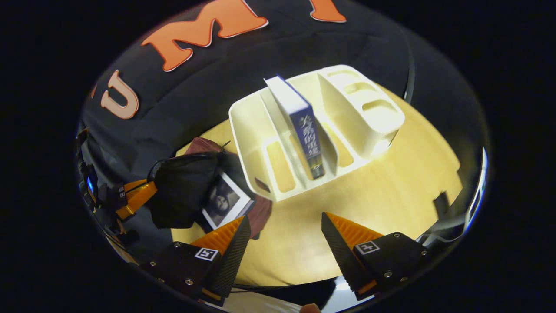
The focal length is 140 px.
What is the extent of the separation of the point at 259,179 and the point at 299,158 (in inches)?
5.00

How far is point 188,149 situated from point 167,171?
24.9 centimetres

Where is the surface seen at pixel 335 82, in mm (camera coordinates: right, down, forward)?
(131, -201, 254)

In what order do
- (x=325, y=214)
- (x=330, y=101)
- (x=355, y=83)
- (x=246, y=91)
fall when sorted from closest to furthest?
1. (x=325, y=214)
2. (x=355, y=83)
3. (x=330, y=101)
4. (x=246, y=91)

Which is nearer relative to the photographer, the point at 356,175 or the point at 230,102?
the point at 356,175

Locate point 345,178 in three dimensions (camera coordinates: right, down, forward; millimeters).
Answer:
(159, 49, 306)

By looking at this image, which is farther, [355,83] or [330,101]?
[330,101]

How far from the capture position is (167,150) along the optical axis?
49.4 cm

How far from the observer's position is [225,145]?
519mm

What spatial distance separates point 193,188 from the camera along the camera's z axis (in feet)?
0.90

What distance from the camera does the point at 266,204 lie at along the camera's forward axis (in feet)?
1.06

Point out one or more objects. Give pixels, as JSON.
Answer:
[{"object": "bookshelf", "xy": [278, 130]}]

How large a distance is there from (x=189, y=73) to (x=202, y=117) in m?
0.23

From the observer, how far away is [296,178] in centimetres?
35.2

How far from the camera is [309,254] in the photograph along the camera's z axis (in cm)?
24.9

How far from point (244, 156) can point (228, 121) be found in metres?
0.40

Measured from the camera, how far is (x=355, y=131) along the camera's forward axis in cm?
27.1

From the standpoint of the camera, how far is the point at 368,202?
256mm
